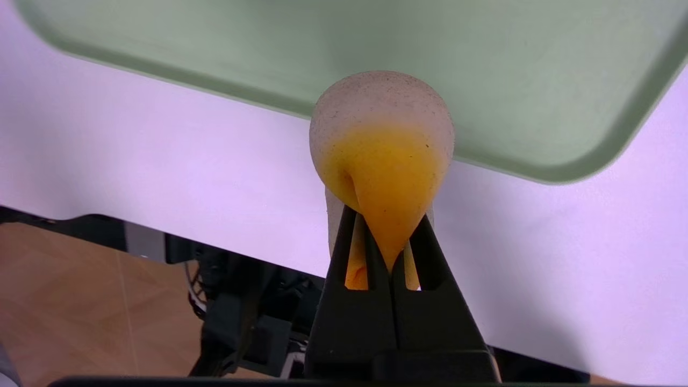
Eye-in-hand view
Comparing pixel [248, 165] and pixel [359, 22], the smaller distance from the camera belongs to pixel [359, 22].
From where the picture was taken, pixel [166, 242] is about 31.8 cm away.
Measured from the camera, pixel [251, 203] is 27.5 cm away.
Measured from the camera, pixel [102, 305] is 157.4 cm away.
The distance from the camera to pixel [56, 57] comes out to 24.0 cm.
The image puts pixel [531, 76] at a depth of 19.8 cm.
